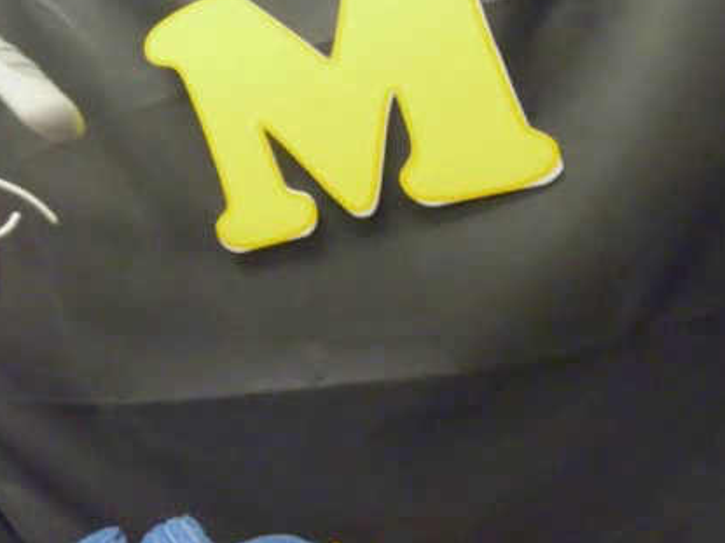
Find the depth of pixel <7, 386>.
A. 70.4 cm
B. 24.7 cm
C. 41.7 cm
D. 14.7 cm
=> A. 70.4 cm
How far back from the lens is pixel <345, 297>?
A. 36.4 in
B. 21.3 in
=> B. 21.3 in
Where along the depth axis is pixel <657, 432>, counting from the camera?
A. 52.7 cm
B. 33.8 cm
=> A. 52.7 cm
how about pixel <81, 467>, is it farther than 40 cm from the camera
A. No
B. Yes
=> B. Yes
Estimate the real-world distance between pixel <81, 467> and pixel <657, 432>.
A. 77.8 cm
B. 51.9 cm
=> A. 77.8 cm
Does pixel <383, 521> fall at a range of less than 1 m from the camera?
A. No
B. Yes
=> B. Yes
